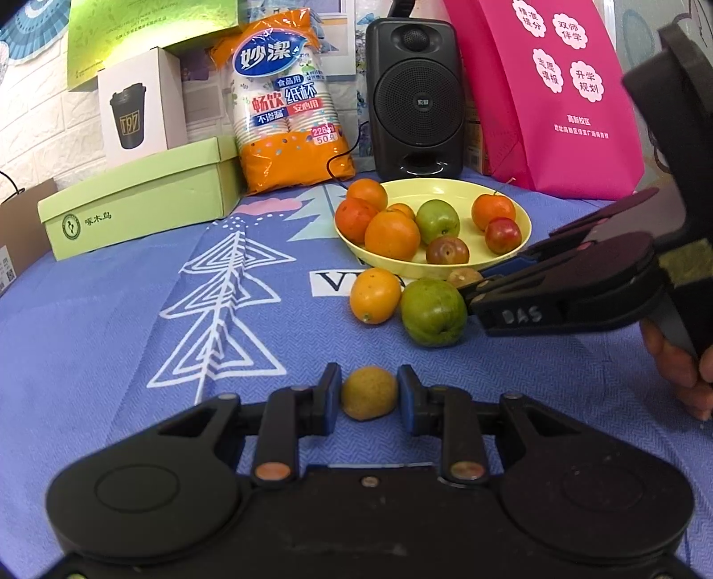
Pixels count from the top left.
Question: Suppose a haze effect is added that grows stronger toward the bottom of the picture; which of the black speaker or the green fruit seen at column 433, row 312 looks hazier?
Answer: The green fruit

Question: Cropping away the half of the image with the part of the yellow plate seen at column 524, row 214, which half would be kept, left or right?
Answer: Left

